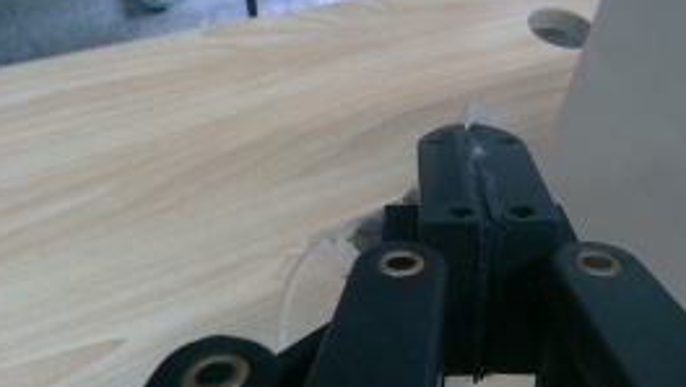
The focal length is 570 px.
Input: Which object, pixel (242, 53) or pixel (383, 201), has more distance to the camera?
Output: pixel (242, 53)
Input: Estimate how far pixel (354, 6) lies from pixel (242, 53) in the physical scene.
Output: 8.9 centimeters
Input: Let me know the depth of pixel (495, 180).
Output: 9.1 centimeters
